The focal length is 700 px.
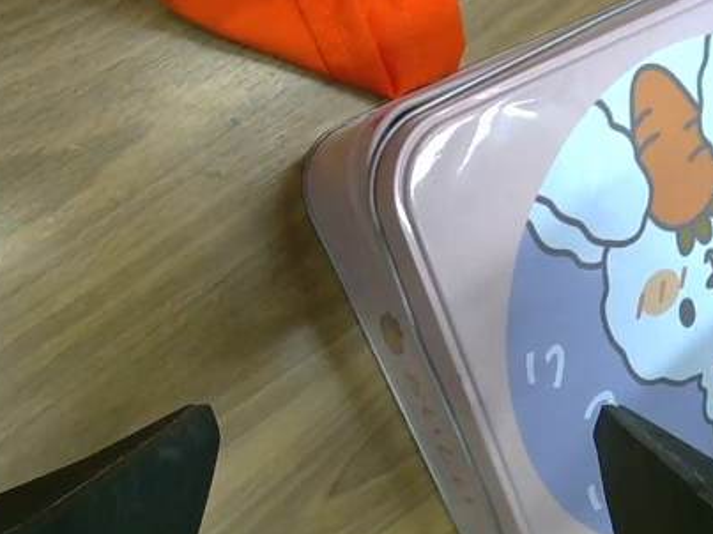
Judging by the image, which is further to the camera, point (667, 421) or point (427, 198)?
point (667, 421)

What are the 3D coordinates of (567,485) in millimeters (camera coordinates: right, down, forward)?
(61, 64, 192)

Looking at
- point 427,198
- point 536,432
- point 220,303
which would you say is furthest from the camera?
point 220,303

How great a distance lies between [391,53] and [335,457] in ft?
0.438

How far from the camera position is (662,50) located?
186 mm

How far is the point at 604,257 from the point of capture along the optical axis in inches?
7.38

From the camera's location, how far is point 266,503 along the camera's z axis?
227 mm

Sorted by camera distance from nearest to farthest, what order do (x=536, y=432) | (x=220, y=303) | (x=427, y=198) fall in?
(x=427, y=198) → (x=536, y=432) → (x=220, y=303)

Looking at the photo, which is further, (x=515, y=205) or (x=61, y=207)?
(x=61, y=207)

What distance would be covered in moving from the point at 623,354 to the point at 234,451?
12.5 centimetres

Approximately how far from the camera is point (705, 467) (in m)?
0.097

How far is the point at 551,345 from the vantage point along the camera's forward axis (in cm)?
18.4

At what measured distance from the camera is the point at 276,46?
212 mm

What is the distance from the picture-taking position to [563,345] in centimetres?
18.6

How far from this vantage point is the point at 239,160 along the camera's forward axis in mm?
219

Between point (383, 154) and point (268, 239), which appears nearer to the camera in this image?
point (383, 154)

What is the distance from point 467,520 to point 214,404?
94 mm

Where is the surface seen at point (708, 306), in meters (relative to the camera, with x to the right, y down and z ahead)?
(0.110, 0.012, 0.205)

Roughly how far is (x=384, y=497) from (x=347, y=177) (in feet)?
0.395

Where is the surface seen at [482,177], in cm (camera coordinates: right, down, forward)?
(3.1, -2.2, 17.1)

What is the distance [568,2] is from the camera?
256 millimetres

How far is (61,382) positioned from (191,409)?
81 millimetres
